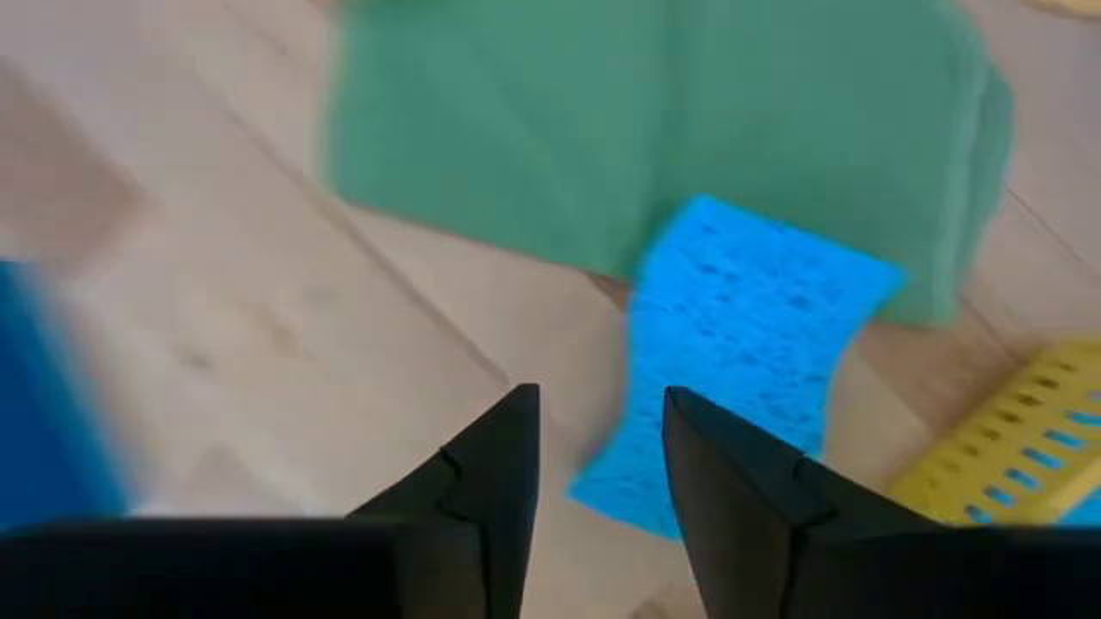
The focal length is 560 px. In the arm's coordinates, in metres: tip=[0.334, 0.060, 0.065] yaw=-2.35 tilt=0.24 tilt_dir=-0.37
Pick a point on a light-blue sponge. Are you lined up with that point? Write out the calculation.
Light-blue sponge: pixel (731, 351)
Going straight down, the gripper lands at: (606, 336)
Error right in the image ≈ 0.036 m
Error up in the image ≈ -0.001 m
Image right, in the arm's axes = (cos(yaw), sin(yaw)) = (cos(-2.35), sin(-2.35)) = (-0.703, -0.711)
Image up, in the arm's axes = (-sin(yaw), cos(yaw)) = (0.711, -0.703)
Move = error right × image right + error up × image up = 0.036 × (-0.703, -0.711) + (-0.001) × (0.711, -0.703) = (-0.026, -0.025) m
Target = tip + move = (0.334, 0.060) + (-0.026, -0.025) = (0.308, 0.035) m
Length of the move = √((-0.026)² + (-0.025)²) = 0.036 m
Lined up (within 0.02 m)? 0.036 ≥ 0.02, so no
